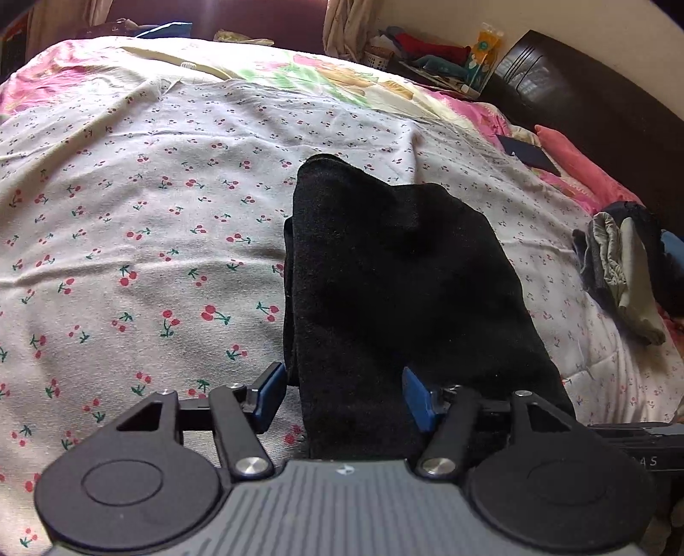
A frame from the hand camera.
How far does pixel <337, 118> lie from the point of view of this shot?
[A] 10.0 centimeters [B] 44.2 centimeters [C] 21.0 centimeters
[B] 44.2 centimeters
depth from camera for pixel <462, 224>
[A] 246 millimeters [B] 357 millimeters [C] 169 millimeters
[A] 246 millimeters
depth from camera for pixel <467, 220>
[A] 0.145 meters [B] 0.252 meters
[B] 0.252 meters
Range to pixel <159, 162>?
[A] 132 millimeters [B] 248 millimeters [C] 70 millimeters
[B] 248 millimeters
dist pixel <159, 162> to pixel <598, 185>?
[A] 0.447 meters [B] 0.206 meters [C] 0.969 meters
[C] 0.969 meters
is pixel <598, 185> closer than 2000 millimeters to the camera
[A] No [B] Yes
[B] Yes
